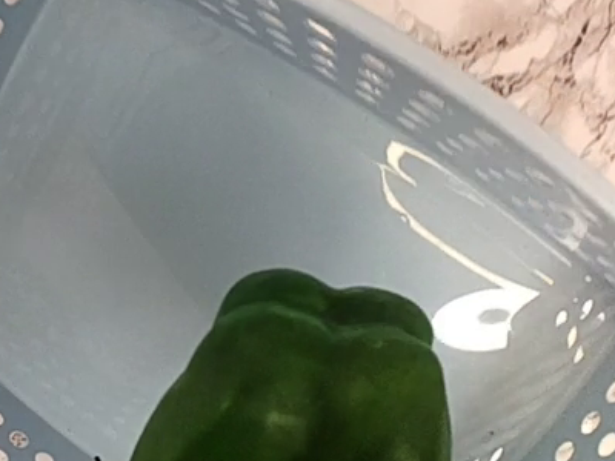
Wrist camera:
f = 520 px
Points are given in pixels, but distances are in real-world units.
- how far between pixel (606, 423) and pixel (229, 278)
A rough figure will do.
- 6 in.
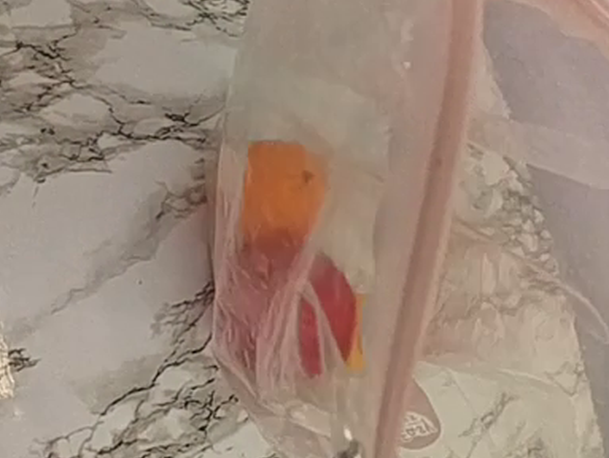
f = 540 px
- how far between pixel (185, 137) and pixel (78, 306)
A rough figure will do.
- 5 in.
